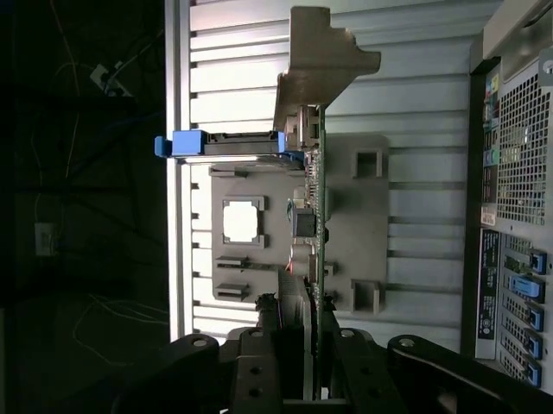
Measured from the camera, point (390, 210) is 0.39 m away.
Measured from the camera, point (199, 254) is 0.46 m away.
Measured from the camera, point (248, 281) is 0.43 m away.
Measured from the camera, point (238, 48) is 0.43 m away.
Measured from the camera, point (164, 277) is 1.51 m away.
